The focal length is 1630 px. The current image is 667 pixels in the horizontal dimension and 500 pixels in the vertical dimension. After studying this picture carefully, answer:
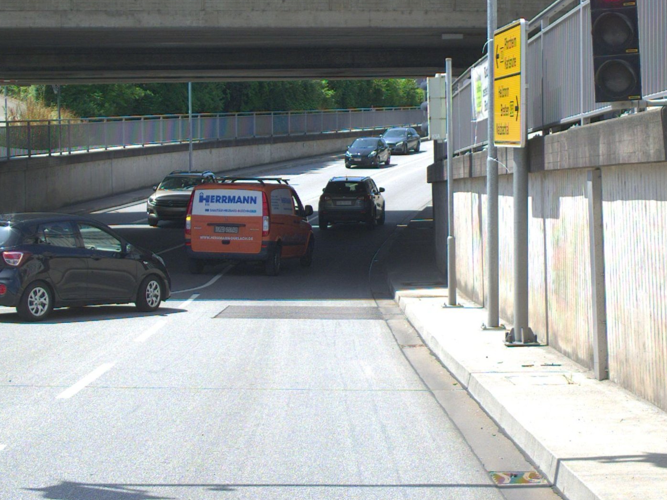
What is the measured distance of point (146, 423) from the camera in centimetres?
1225

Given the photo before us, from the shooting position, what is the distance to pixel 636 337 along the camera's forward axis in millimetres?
12848

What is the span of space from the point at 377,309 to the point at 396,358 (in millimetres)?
7261

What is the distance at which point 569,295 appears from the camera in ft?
54.0

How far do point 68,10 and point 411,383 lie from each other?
17.8 metres

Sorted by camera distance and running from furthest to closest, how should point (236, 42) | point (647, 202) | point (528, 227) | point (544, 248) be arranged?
point (236, 42) → point (528, 227) → point (544, 248) → point (647, 202)

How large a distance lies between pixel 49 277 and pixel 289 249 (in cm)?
1131

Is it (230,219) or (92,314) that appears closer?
(92,314)

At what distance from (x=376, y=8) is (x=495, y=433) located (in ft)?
69.2

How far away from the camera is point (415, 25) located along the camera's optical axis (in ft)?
106

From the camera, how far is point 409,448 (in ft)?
36.4

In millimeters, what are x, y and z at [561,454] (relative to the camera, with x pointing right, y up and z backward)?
(1373, -1227, -9846)

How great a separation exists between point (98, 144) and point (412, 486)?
5415 centimetres

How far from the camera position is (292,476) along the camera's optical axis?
985 centimetres

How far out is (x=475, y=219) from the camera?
26.1 metres

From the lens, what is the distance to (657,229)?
11.8 meters

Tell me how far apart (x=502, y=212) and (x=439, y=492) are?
13.2m

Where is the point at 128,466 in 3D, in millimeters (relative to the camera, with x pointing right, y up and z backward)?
(-1272, -1336, -10140)

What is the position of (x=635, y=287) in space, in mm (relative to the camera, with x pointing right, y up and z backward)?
(2359, -287, -12765)

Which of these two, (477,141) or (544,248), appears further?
(477,141)

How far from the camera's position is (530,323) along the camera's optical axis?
19.7m

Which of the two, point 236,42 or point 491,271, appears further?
point 236,42

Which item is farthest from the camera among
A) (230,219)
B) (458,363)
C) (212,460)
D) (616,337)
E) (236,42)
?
(236,42)
